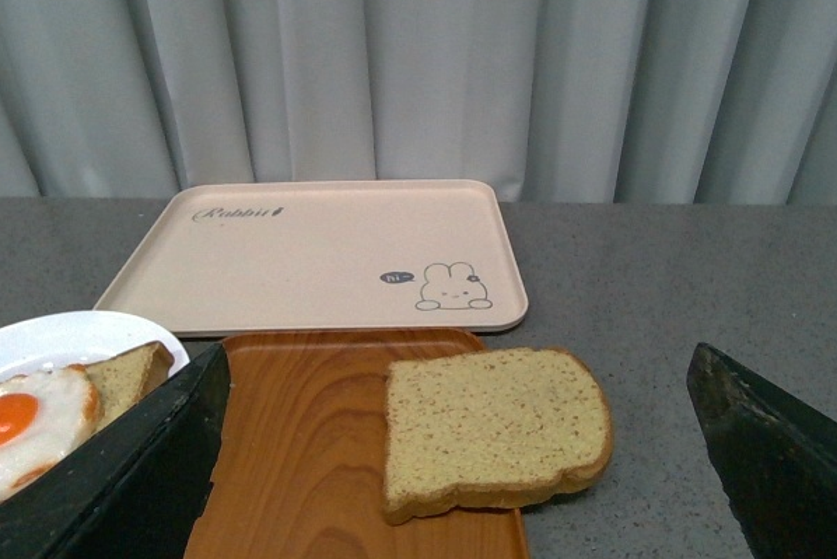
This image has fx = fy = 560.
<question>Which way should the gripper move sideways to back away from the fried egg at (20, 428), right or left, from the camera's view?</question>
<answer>right</answer>
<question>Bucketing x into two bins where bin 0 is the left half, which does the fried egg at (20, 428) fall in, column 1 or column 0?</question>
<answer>column 0</answer>
